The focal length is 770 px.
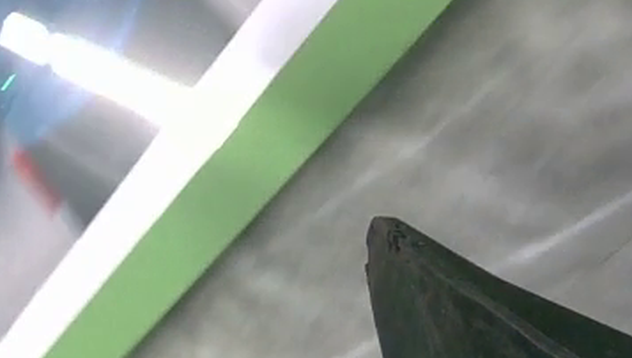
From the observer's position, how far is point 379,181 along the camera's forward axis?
0.225 meters

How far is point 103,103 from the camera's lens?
234 mm

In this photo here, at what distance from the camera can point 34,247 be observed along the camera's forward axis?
0.253m

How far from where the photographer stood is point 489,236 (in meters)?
0.222

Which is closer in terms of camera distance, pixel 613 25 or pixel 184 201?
pixel 613 25

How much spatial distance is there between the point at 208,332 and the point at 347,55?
10.6cm

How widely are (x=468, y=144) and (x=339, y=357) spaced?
0.078 metres

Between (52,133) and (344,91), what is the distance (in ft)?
0.324

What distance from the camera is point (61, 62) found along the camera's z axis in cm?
23.3

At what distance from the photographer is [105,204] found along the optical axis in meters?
0.240

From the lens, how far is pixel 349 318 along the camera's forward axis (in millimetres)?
241

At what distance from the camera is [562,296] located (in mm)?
222

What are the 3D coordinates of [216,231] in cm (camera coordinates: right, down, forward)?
(-3.0, 1.5, 22.5)

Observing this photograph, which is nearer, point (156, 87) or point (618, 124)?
point (618, 124)

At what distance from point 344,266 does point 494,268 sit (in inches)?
1.64

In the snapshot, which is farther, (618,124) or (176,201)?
(176,201)

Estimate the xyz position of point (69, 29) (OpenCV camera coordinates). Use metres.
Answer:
(-0.077, -0.047, 0.229)

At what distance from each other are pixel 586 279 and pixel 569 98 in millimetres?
48

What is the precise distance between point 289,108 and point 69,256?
0.308 feet

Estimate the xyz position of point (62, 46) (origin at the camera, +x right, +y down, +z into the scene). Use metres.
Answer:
(-0.080, -0.042, 0.231)

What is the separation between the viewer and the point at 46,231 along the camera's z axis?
250 millimetres
